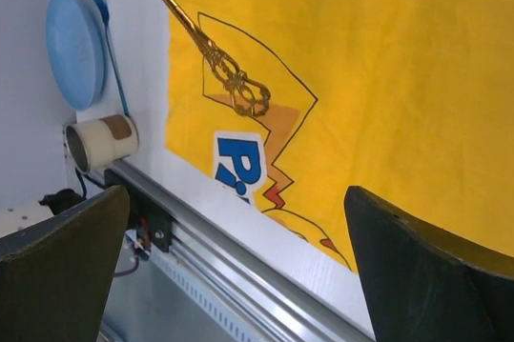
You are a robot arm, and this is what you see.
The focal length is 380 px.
**Someone sees this photo directly on a screen. Which half, right or left, should they look at to find the part of the cloth at <392, 30>?**
Right

**Which image direction, right or left, takes a centred tool away from the cloth at <392, 30>?**
Left

